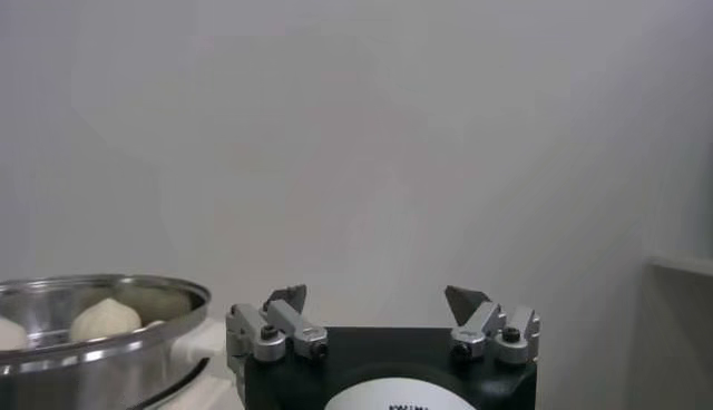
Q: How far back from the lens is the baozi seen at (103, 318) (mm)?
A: Close to 417 millimeters.
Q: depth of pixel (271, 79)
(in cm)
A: Somewhere near 57.0 centimeters.
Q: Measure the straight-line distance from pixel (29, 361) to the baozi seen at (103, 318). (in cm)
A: Roughly 15.5 centimeters.
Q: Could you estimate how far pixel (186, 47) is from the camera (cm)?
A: Its depth is about 59.0 centimeters.
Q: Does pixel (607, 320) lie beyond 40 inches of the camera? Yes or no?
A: No.
